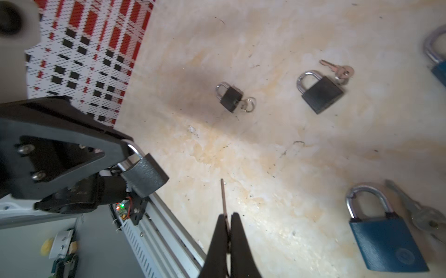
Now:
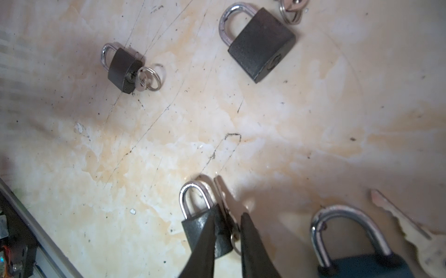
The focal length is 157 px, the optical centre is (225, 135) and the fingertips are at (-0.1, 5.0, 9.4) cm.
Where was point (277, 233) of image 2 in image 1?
[324, 201]
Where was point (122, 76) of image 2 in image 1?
[230, 102]
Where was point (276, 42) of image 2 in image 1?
[332, 94]
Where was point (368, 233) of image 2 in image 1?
[381, 201]
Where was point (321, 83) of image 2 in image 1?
[358, 118]
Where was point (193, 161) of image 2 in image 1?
[270, 155]
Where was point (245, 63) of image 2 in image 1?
[312, 103]
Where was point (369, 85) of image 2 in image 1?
[388, 122]
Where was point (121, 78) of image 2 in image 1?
[230, 104]
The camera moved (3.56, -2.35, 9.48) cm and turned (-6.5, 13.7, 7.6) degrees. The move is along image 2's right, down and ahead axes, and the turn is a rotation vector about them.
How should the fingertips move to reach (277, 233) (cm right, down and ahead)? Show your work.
Match in image 1: (324, 201)
Lens distortion: small
Without the rotation = (324, 201) rotated by (6.5, -13.7, -7.6) degrees = (281, 166)
Parallax in y = 166 - 233 = -67 px
Pixels from centre = 166 - 135 = 31 px
Depth = (focal length × move down - pixels from centre × move ahead) / parallax = (157 × (-2.35) - 31 × 9.48) / (-67) = (-368.95 - 293.88) / (-67) = -662.83 / (-67) = 9.9 cm
Right of the camera ≈ 3.2 cm
Down from the camera ≈ 5.8 cm
From the fingertips = (right, down, depth) - fingertips = (3.2, 5.8, 9.9) - (-0.1, 5.0, 9.4) = (3.3, 0.8, 0.5) cm
Between the fingers? maybe
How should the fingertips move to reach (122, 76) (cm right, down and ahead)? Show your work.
Match in image 1: (230, 102)
Lens distortion: small
Without the rotation = (230, 102) rotated by (6.5, -13.7, -7.6) degrees = (186, 84)
Parallax in x = 186 - 122 = 64 px
Pixels from centre = 186 - 225 = -39 px
Depth = (focal length × move right - pixels from centre × move ahead) / parallax = (157 × 3.56 - (-39) × 9.48) / 64 = (558.92 - (-369.72)) / 64 = 928.64 / 64 = 14.5 cm
Right of the camera ≈ -9.7 cm
Down from the camera ≈ -5.2 cm
From the fingertips = (right, down, depth) - fingertips = (-9.7, -5.2, 14.5) - (-0.1, 5.0, 9.4) = (-9.6, -10.2, 5.1) cm
Between the fingers? no
